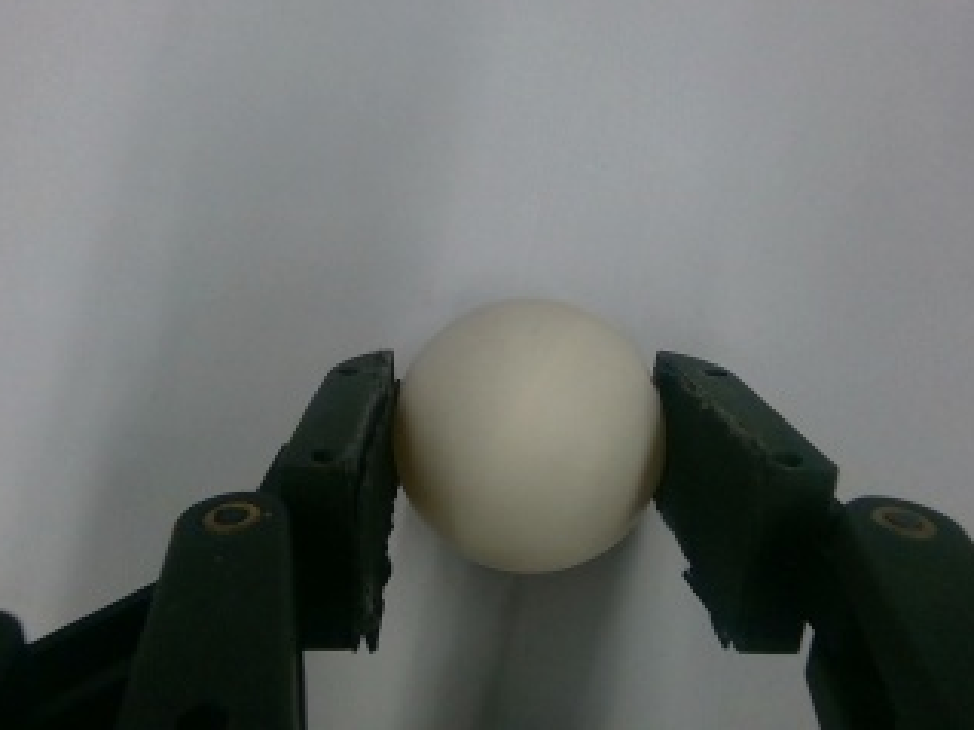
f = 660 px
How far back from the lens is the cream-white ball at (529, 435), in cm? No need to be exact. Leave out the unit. 7
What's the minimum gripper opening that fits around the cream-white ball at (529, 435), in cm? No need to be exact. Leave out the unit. 3
